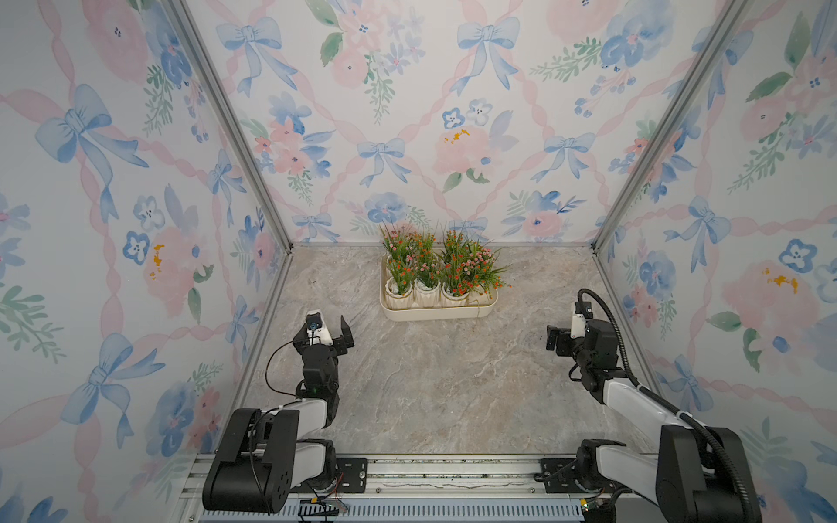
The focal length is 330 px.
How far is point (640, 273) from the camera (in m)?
1.043
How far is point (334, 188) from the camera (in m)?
1.086
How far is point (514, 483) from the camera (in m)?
0.753
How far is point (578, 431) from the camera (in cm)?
82.3
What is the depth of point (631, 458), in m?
0.574
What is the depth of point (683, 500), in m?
0.420
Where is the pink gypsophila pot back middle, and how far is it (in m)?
(428, 284), 1.031 m
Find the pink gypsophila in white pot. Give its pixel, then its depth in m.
(398, 243), 1.001 m
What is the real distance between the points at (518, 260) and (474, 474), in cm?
71.5
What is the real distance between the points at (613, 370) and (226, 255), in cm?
99.3
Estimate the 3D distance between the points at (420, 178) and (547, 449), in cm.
84.8
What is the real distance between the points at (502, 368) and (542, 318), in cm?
22.6
